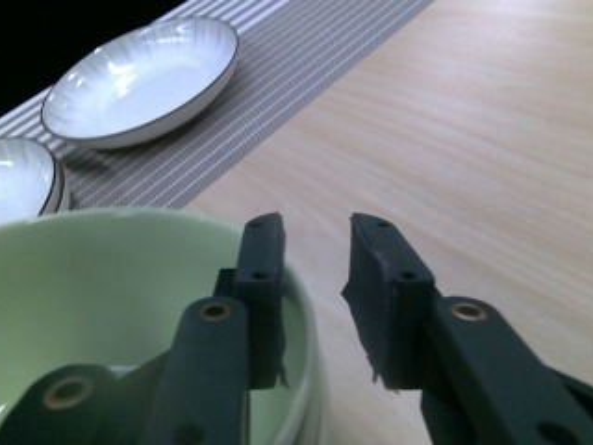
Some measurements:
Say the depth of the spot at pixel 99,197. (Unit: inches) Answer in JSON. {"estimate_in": 11.6}
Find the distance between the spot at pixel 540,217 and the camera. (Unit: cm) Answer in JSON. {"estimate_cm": 20.6}
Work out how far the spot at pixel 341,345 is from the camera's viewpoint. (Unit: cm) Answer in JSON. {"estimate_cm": 18.6}
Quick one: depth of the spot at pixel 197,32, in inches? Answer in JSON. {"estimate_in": 15.2}
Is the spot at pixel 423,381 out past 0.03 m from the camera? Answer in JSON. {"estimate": true}
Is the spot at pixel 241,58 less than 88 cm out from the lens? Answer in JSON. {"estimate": true}
